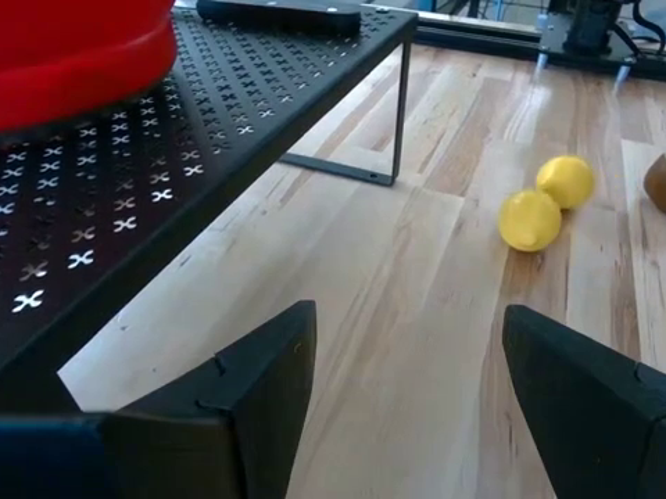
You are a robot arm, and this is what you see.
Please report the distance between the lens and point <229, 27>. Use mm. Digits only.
281

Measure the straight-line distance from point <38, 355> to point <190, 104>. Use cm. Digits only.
12.6

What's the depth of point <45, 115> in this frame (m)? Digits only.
0.162

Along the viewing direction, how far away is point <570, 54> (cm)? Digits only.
58.3

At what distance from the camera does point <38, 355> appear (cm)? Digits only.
10.9

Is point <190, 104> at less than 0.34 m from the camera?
Yes.

